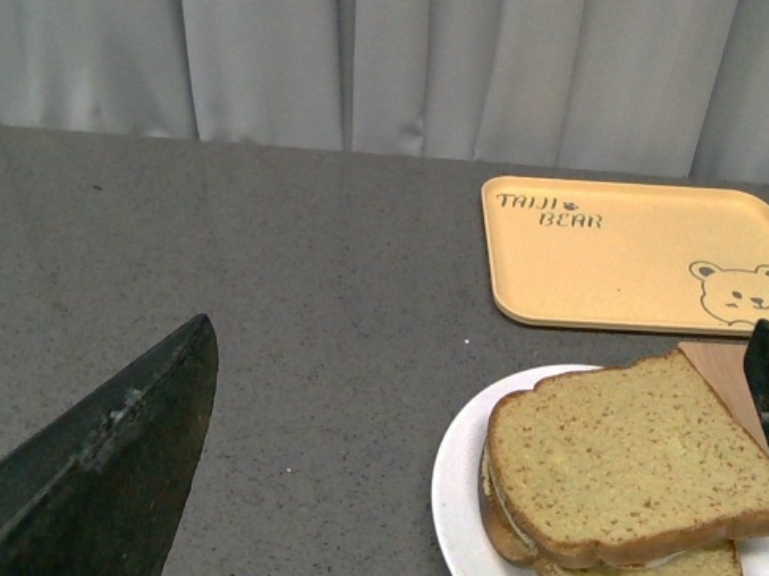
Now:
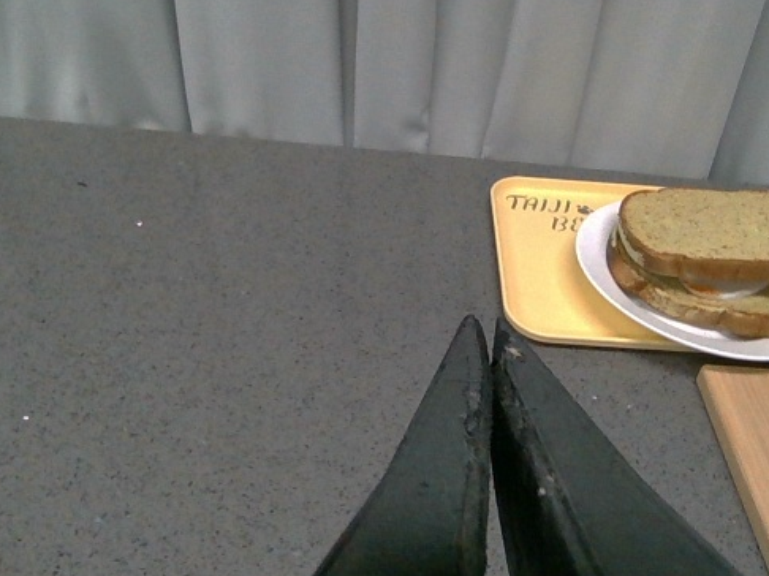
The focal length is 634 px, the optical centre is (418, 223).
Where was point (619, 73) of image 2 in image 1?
[601, 78]
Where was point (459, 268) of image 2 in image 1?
[452, 259]
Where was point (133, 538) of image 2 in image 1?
hidden
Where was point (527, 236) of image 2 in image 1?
[516, 230]
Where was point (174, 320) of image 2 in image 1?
[187, 308]
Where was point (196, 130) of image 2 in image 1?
[204, 137]
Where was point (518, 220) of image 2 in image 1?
[507, 216]
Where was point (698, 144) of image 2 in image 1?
[678, 144]
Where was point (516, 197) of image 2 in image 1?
[506, 195]
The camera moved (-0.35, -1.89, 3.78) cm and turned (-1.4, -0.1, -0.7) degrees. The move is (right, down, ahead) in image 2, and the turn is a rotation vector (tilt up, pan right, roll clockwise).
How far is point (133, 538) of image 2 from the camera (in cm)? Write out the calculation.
In image 1: hidden, so can't triangulate
Depth by eye ≈ 33.4 cm
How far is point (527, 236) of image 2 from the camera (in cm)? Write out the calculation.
In image 1: (516, 230)
Lens distortion: small
Corrected for the turn = (516, 230) rotated by (1.4, 0.1, 0.7) degrees = (517, 216)
Disparity in y = 216 - 236 = -20 px
Pixels from centre = 216 - 223 = -7 px
Depth = (focal length × move down - pixels from centre × move ahead) / disparity = (634 × (-1.89) - (-7) × 3.78) / (-20) = (-1198.26 - (-26.46)) / (-20) = -1171.8 / (-20) = 58.6 cm
